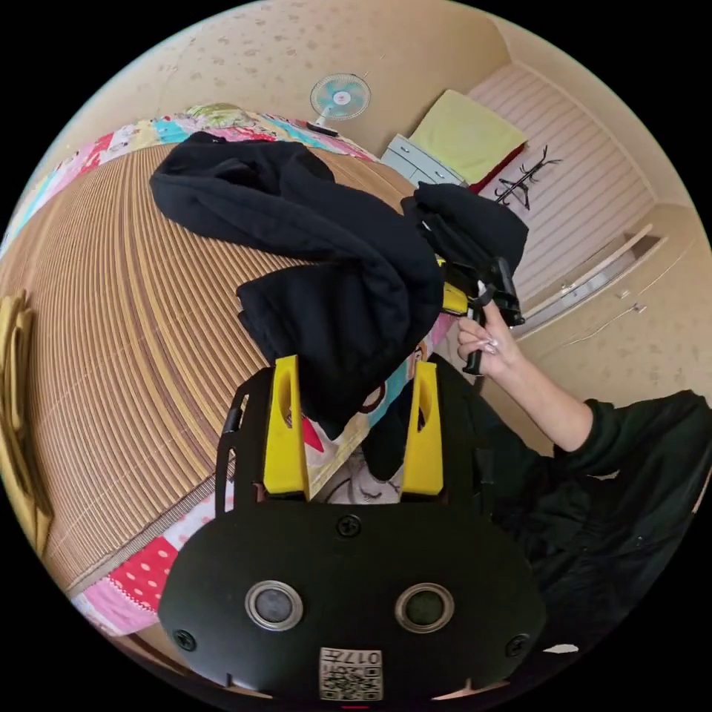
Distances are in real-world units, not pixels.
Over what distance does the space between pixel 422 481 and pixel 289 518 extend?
43mm

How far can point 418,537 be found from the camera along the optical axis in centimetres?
4.3

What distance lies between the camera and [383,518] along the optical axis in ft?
0.157

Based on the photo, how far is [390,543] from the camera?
4.2 centimetres

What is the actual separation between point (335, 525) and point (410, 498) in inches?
1.08

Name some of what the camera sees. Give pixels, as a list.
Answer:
- small fan (340, 96)
- ribbed straw mat (125, 311)
- yellow-green panel (467, 133)
- black long pants (327, 253)
- mustard garment (15, 416)
- patchwork cartoon sheet (141, 570)

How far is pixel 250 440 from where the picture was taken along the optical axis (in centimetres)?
7.4

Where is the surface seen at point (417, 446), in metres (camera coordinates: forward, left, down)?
(0.074, -0.022, 0.030)

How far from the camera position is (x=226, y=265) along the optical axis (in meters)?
0.208

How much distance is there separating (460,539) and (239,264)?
300 mm

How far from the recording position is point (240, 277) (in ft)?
0.698

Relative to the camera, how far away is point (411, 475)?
0.065 meters

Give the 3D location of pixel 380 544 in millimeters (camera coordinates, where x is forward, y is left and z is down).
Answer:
(42, -5, 46)

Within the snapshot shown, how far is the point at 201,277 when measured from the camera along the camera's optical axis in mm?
187
